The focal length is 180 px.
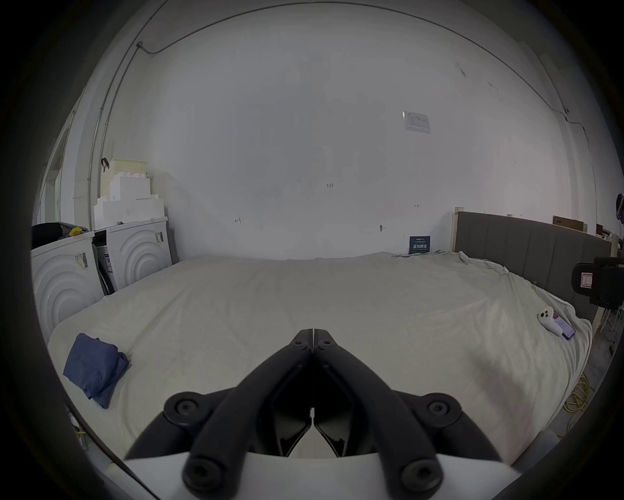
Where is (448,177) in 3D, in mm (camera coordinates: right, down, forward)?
(1006, -545, 1058)

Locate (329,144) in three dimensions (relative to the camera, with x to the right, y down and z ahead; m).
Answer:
(0.107, -0.685, 1.061)

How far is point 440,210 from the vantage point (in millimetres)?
1120

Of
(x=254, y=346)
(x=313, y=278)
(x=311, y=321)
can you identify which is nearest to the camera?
(x=254, y=346)

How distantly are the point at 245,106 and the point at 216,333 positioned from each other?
54.96 inches

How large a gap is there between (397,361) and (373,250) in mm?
943

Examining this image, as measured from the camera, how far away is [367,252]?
1207mm

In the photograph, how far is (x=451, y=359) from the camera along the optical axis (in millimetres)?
285

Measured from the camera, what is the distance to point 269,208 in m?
1.169

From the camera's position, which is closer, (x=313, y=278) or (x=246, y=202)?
(x=313, y=278)

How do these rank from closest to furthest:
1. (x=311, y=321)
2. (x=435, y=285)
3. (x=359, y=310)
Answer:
(x=311, y=321) → (x=359, y=310) → (x=435, y=285)

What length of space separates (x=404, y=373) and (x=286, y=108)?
145.4 cm

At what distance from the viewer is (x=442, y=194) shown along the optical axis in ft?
3.583

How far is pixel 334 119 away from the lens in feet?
3.334

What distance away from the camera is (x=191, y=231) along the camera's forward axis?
4.021ft

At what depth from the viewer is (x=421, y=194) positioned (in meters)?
1.104

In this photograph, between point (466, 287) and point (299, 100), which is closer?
point (466, 287)

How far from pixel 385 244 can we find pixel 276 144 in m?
0.992

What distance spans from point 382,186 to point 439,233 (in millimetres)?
567

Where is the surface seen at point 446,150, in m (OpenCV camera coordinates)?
(0.999, -0.751, 1.011)

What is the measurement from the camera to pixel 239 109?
1.003 m

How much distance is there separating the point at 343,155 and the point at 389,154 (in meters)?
0.318

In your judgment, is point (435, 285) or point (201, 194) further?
point (201, 194)
